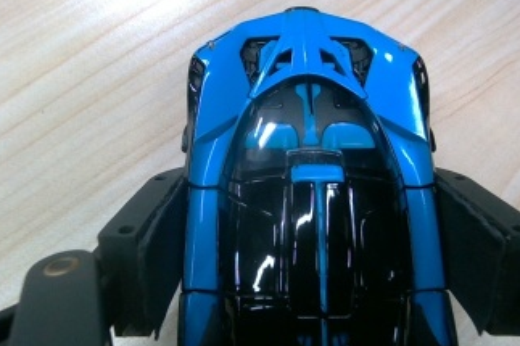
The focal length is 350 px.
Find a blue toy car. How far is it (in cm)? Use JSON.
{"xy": [313, 280], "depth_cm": 7.1}
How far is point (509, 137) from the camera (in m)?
0.124
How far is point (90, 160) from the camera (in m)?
0.116
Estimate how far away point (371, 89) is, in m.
0.087
